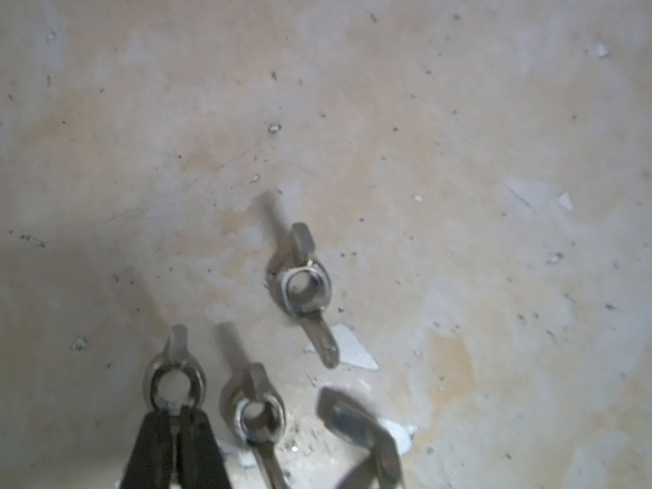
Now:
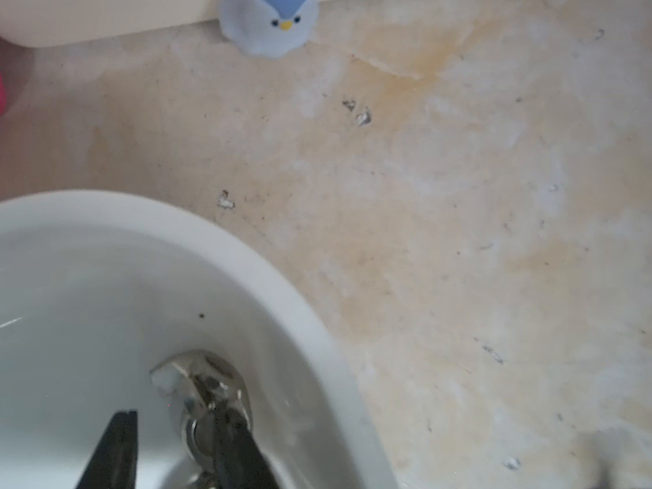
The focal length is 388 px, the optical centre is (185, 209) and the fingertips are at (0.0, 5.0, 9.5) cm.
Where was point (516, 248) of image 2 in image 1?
[28, 117]
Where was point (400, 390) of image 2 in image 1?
out of view
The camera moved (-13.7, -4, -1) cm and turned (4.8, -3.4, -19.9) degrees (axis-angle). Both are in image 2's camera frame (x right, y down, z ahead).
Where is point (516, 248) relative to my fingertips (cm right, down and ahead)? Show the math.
Same point in image 1: (28, 117)
Lens distortion: small
Corrected for the turn = (28, 117) rotated by (-4.8, 3.4, 19.9) degrees = (90, 110)
Disparity in x = 90 - 516 = -426 px
Pixels from centre = 90 - 185 = -95 px
Depth = (focal length * move right - pixels from centre * move ahead) / disparity = (388 * (-13.7) - (-95) * (-1)) / (-426) = (-5315.6 - 95) / (-426) = -5410.6 / (-426) = 12.7 cm
Right of the camera = (x - centre x) * depth / focal length = (516 - 185) * 12.7 / 388 = 10.8 cm
Down from the camera = (y - centre y) * depth / focal length = (248 - 209) * 12.7 / 388 = 1.3 cm
From the fingertips = (right, down, depth) - fingertips = (10.8, 1.3, 12.7) - (0.0, 5.0, 9.5) = (10.8, -3.7, 3.2) cm
Between the fingers? no
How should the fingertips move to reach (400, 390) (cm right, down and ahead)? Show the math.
Same point in image 1: out of view, so can't triangulate
Depth by eye: about 12.3 cm
Right of the camera: about 6.9 cm
Down from the camera: about 5.4 cm
From the fingertips = (right, down, depth) - fingertips = (6.9, 5.4, 12.3) - (0.0, 5.0, 9.5) = (6.9, 0.4, 2.8) cm
Between the fingers? no
